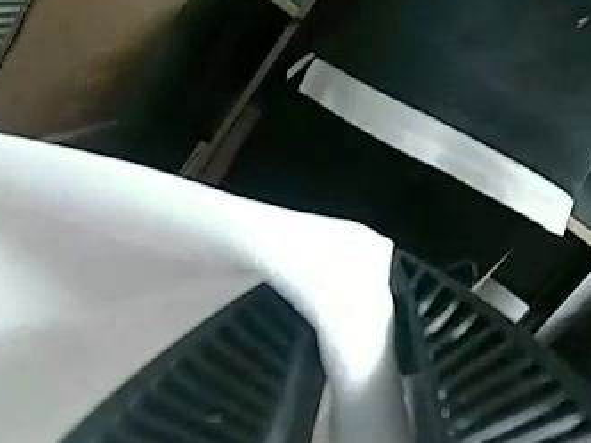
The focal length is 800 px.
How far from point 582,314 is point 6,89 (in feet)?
5.541

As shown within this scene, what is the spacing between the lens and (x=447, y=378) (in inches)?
3.93

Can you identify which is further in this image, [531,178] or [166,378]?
[531,178]

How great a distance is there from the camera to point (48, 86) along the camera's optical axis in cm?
187.1

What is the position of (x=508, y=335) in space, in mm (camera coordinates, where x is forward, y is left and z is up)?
(106, -28, -15)

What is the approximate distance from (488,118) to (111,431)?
803 millimetres

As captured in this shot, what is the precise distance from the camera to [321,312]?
11.7cm

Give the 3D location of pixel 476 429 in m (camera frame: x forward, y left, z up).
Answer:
(0.091, -0.020, -0.024)

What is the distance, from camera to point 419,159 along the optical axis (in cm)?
86.4

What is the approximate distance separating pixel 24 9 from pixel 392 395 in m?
1.645

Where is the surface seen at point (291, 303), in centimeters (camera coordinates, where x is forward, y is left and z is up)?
(12.0, 0.1, -1.2)

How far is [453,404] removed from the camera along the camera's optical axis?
96mm

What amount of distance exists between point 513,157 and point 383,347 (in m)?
0.784

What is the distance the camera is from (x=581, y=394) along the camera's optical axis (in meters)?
0.094

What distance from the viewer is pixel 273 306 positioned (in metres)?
0.118

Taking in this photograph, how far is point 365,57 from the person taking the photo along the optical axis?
2.886ft

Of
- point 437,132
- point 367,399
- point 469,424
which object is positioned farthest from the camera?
point 437,132

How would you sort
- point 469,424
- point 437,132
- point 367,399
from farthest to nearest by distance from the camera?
point 437,132 → point 367,399 → point 469,424

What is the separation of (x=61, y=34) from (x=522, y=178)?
1.213 meters

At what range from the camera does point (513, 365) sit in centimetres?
10.0

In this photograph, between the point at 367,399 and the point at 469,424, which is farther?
the point at 367,399

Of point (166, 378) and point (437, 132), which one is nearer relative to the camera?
point (166, 378)
